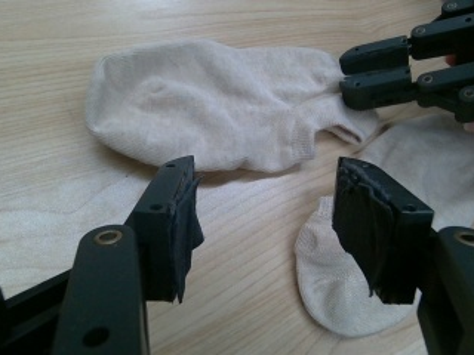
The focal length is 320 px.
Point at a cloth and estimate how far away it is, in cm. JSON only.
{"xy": [214, 101], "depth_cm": 18.7}
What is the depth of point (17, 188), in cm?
14.7
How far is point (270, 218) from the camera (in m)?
0.173
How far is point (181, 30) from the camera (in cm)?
20.2
